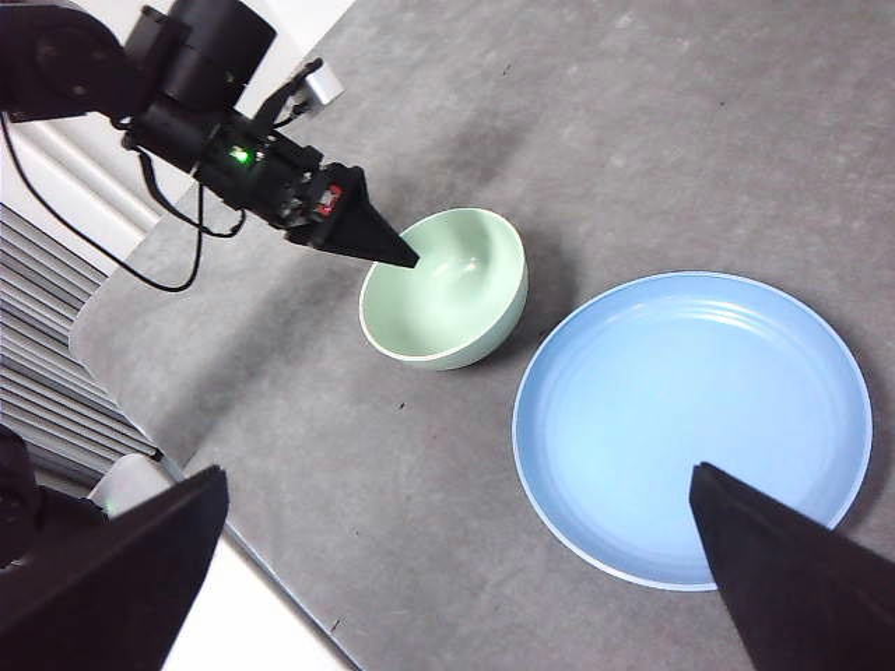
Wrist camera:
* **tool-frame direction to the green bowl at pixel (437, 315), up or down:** down
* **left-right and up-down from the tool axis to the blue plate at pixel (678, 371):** right: 14 centimetres; down: 10 centimetres
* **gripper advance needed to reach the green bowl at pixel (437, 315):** 38 centimetres
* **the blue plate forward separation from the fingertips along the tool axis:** 26 centimetres
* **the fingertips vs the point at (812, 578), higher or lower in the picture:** higher
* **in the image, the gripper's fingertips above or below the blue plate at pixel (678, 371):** below
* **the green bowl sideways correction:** left: 2 centimetres
